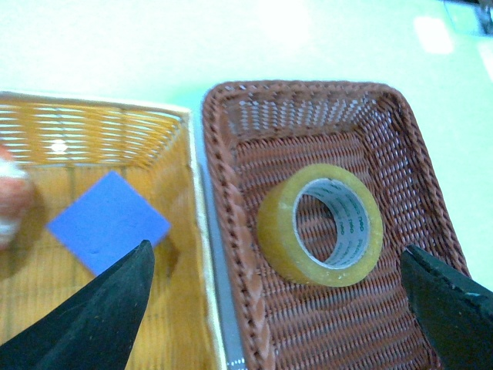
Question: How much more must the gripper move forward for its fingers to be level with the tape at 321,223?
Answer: Along where the gripper points, the separation between its tips and the tape at 321,223 is 19 centimetres.

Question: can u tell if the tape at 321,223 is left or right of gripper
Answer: To grasp the tape at 321,223, the jaws have to slide right.

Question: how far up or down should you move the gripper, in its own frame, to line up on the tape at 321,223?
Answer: The up/down move of the end effector in its own frame that lines it up with the tape at 321,223 is 13 centimetres down.

